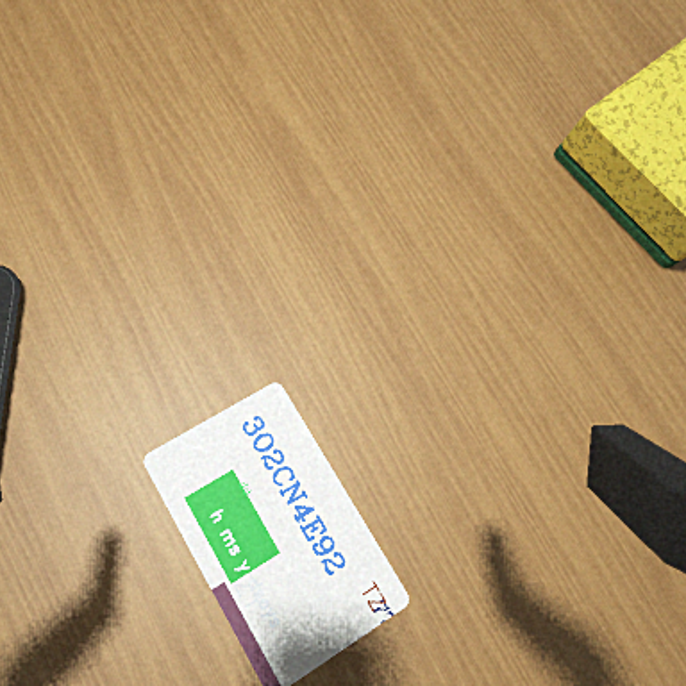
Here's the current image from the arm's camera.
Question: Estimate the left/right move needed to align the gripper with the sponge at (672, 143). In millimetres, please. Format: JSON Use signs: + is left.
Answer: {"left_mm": -140}

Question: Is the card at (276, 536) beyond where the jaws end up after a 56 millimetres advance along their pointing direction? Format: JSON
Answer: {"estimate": true}

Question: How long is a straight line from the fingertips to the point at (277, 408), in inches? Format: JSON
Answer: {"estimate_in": 4.4}

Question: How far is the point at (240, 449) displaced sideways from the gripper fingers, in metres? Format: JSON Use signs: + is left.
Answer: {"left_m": 0.017}

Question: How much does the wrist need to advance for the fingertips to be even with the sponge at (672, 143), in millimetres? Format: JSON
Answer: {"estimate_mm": 140}

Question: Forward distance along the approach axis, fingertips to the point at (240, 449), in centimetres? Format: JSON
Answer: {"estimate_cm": 10.1}

